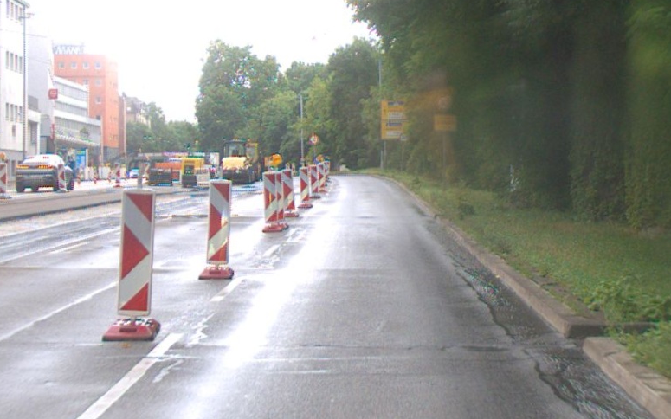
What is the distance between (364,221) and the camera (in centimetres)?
3460

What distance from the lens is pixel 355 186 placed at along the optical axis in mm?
56097

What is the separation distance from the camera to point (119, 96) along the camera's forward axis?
41.3ft

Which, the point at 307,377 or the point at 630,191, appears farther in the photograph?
the point at 630,191

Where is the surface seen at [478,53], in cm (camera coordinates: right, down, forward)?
(411, -427, 3993)

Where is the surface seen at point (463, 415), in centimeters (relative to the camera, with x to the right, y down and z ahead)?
(80, 122, 871)

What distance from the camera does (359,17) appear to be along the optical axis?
113ft

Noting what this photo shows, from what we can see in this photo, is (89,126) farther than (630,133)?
No

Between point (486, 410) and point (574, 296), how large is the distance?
6.21 metres

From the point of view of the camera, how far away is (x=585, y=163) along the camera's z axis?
3121cm

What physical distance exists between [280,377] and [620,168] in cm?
2117

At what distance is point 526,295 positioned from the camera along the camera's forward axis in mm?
15911

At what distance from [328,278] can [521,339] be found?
6.48 meters

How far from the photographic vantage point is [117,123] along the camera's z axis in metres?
12.7

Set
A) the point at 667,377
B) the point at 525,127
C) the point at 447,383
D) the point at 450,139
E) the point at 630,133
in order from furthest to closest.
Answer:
the point at 450,139, the point at 525,127, the point at 630,133, the point at 447,383, the point at 667,377

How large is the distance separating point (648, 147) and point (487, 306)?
1213 cm

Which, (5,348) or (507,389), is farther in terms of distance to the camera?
(5,348)

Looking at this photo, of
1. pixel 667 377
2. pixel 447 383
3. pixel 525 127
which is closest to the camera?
pixel 667 377

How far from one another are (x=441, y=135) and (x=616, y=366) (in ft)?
185

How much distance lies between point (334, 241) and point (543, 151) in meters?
9.78

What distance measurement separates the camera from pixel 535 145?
108ft

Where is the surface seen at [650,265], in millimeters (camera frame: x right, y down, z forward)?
(4290, 725, 18859)

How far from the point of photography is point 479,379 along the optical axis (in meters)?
10.1
